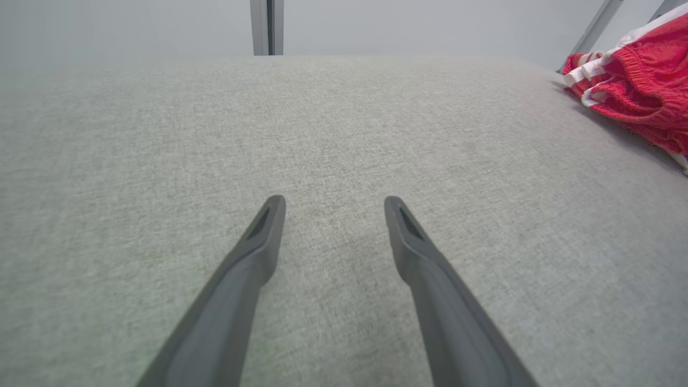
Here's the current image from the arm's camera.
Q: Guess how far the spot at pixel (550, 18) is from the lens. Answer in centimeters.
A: 77.2 centimeters.
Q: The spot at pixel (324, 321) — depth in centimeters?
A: Maybe 9.3 centimeters.
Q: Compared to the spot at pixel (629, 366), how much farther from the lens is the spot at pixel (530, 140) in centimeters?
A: The spot at pixel (530, 140) is 10.2 centimeters farther back.
